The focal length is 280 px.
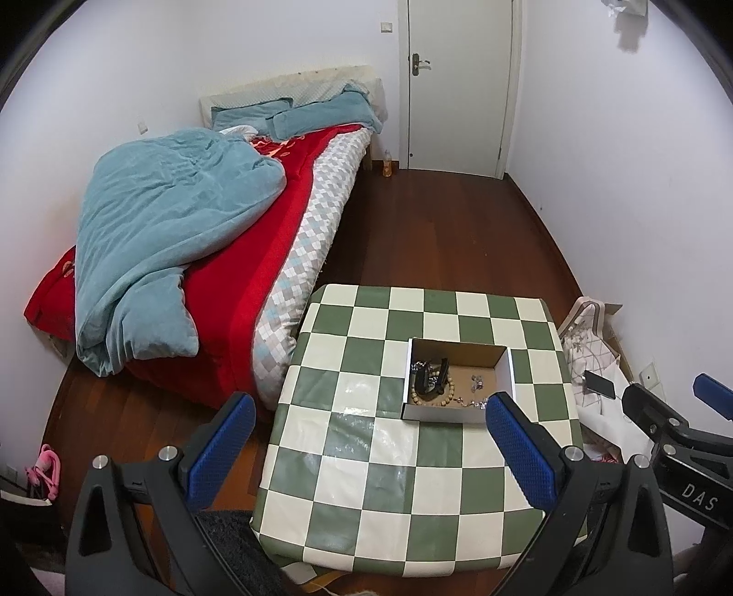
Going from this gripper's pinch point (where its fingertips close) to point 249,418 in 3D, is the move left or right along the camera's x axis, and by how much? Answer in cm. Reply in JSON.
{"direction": "left", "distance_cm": 4.9}

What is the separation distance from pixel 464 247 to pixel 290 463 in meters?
1.379

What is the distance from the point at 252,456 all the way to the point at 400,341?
68.0cm

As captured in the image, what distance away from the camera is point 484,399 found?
1.487ft

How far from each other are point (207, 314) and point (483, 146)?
2337mm

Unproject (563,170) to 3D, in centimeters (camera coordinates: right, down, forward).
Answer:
(111.4, -80.4, 116.9)

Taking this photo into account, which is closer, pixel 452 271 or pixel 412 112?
pixel 452 271

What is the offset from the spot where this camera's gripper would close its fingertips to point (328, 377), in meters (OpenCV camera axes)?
(-0.074, 0.086, 0.370)

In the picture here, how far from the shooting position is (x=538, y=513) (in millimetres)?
308

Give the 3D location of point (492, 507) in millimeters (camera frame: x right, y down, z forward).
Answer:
(194, 308, 330)

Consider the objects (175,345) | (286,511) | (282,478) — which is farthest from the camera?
(175,345)

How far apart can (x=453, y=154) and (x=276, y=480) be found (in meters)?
2.438

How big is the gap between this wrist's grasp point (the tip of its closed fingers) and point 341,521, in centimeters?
34.8

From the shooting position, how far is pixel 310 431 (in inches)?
17.03

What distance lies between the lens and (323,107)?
158.1 centimetres

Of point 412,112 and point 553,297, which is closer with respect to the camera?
point 553,297

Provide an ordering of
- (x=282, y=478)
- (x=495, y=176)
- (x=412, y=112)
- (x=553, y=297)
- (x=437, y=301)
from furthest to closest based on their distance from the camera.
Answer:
(x=495, y=176) → (x=412, y=112) → (x=553, y=297) → (x=437, y=301) → (x=282, y=478)

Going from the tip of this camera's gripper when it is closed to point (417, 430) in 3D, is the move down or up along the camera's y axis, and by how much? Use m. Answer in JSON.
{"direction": "down", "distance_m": 0.162}

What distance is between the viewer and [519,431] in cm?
8.1

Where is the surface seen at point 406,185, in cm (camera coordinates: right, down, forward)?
(28.5, -94.1, 195.8)

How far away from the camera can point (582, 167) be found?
98.3 centimetres

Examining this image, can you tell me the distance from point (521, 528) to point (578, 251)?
4.450 ft

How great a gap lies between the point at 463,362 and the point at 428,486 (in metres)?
0.233

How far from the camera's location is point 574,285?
3.833 feet

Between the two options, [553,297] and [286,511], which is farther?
[553,297]

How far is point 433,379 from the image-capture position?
0.485 metres

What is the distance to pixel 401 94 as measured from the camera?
5.472 feet
